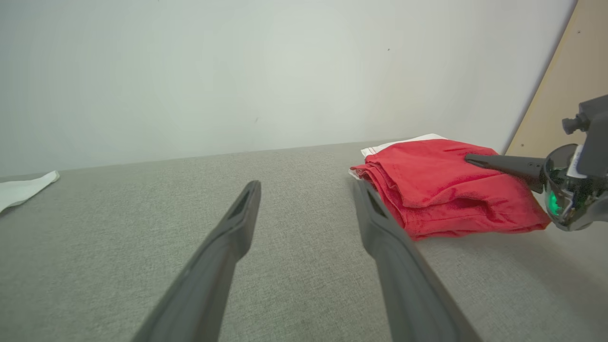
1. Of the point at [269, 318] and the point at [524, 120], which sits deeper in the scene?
point at [524, 120]
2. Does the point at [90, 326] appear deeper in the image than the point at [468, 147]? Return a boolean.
false
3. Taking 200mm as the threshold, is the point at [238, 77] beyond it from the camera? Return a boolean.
true
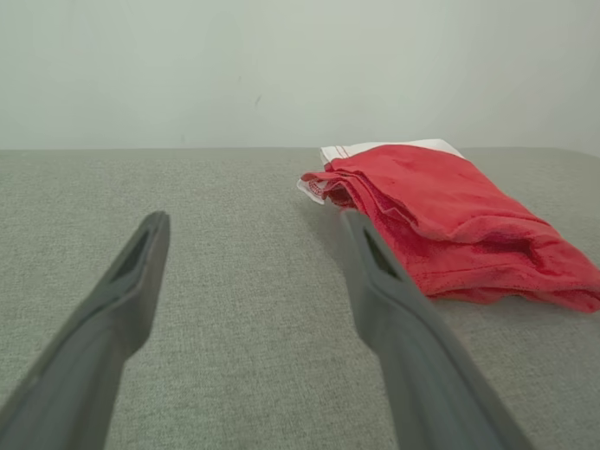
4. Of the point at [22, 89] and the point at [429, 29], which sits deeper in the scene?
point at [429, 29]
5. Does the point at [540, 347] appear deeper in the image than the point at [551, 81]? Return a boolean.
false
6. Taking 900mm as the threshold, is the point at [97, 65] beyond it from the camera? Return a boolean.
false
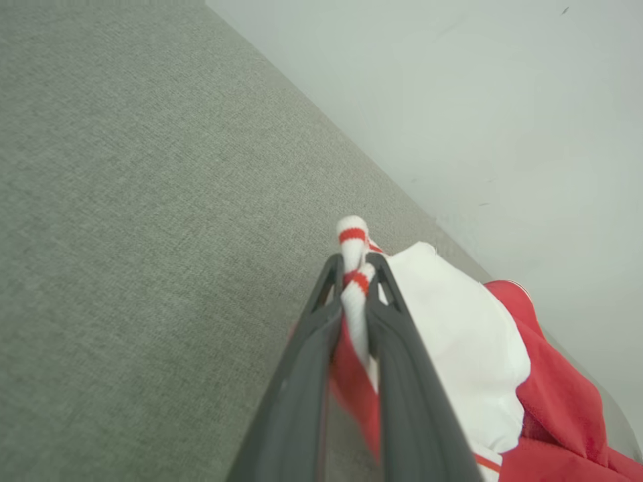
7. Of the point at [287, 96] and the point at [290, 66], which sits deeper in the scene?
point at [290, 66]
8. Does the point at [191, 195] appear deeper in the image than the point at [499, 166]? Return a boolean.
false
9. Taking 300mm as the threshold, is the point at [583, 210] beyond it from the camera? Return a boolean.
true
